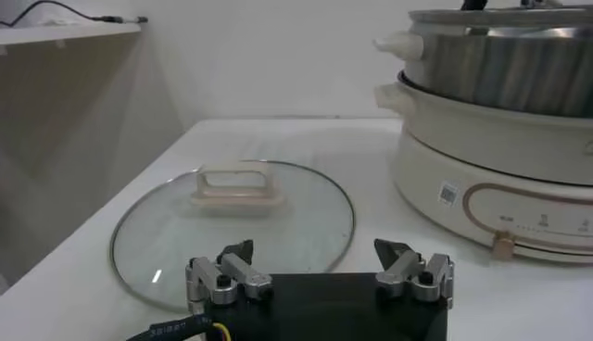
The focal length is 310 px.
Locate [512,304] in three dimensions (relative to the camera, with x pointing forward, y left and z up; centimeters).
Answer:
(26.1, -18.5, -11.3)

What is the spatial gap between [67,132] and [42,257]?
49.3 centimetres

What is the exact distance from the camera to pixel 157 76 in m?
0.684

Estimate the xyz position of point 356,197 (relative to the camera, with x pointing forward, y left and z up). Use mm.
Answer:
(413, -77, -33)

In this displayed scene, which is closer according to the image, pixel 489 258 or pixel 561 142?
pixel 561 142

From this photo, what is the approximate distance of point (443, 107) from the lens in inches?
11.49

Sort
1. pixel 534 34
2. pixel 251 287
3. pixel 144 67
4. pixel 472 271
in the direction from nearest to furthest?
pixel 251 287
pixel 534 34
pixel 472 271
pixel 144 67

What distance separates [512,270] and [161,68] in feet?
2.362

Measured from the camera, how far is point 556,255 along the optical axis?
0.277m

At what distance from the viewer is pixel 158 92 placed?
701 mm

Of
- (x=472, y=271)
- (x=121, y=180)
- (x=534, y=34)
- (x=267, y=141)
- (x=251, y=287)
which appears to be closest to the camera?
(x=251, y=287)

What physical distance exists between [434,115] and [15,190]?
109.0 cm

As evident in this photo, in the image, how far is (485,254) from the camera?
31.3 cm

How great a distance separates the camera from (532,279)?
283mm

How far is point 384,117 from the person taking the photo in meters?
0.697

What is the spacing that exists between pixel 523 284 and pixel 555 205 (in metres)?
0.080

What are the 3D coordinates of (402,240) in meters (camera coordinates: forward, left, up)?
(0.336, -0.114, -0.074)

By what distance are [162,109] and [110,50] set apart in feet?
0.523

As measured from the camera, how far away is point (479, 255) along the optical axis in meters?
0.312

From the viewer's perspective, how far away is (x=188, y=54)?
2.159 feet

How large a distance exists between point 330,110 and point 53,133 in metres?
0.698

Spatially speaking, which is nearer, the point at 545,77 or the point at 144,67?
the point at 545,77

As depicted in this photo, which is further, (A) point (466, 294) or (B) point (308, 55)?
(B) point (308, 55)
